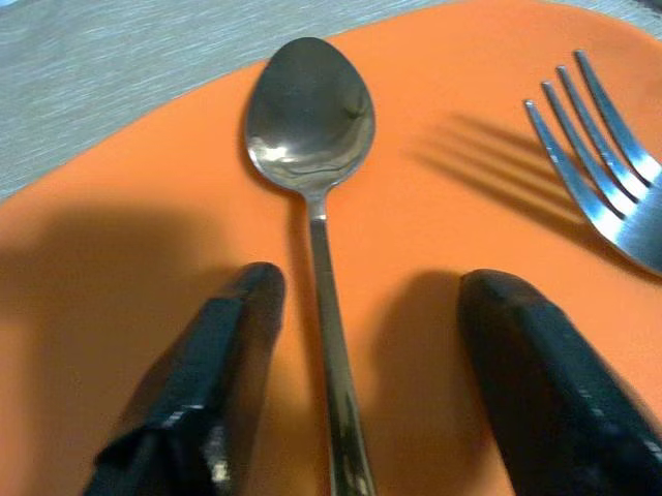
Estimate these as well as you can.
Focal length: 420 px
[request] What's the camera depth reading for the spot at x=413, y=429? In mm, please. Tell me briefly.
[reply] About 88 millimeters.
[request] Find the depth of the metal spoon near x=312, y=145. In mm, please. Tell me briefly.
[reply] Roughly 122 millimeters.
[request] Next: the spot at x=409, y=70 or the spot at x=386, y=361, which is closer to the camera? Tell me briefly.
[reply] Going with the spot at x=386, y=361.
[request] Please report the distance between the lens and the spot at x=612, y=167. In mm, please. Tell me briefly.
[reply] Roughly 108 millimeters from the viewpoint.
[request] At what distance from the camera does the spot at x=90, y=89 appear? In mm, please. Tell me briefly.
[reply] That's 181 millimeters.
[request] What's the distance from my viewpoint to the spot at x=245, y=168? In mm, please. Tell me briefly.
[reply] About 127 millimeters.
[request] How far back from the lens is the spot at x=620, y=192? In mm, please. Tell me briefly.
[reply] The depth is 106 millimeters.
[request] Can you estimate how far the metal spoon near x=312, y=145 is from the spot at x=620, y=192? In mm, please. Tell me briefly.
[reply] 82 millimeters
